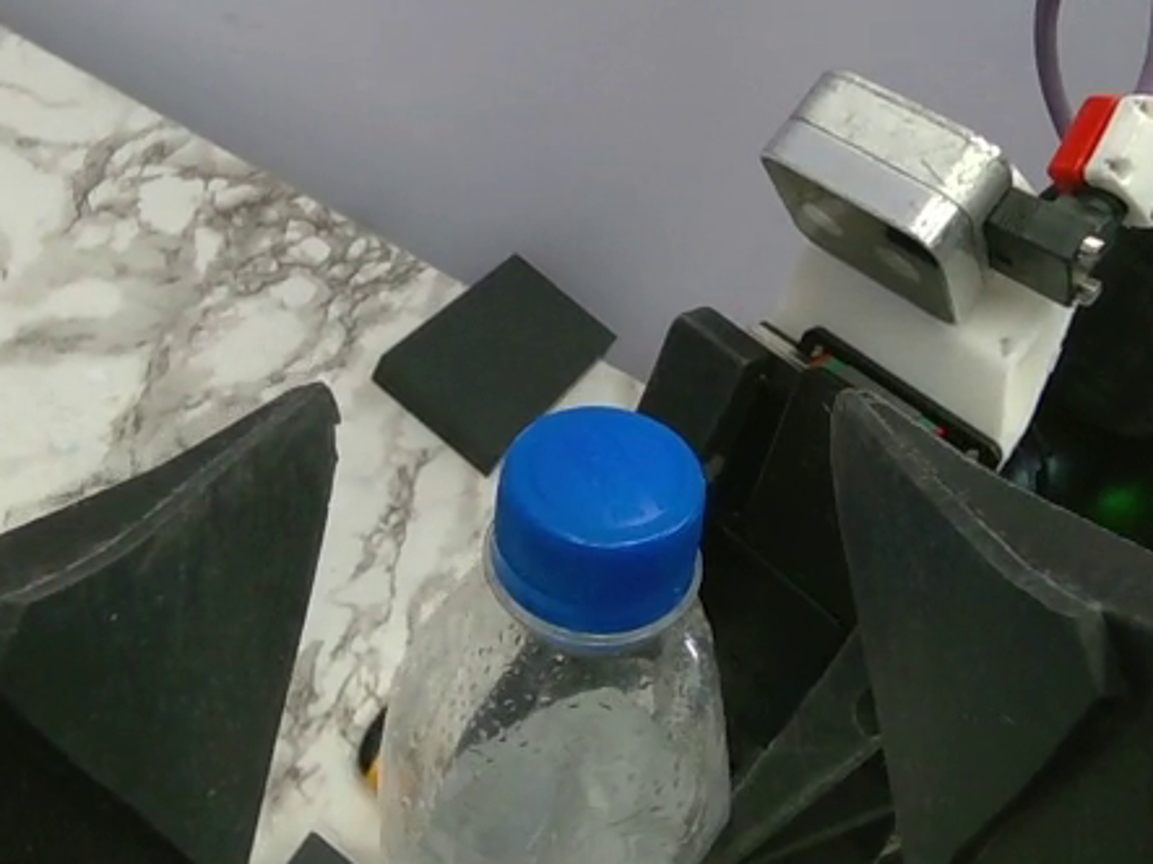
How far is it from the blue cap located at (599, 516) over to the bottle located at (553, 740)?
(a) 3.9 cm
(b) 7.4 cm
a
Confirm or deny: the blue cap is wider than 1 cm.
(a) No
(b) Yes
b
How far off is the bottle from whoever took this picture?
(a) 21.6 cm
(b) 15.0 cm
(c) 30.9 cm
b
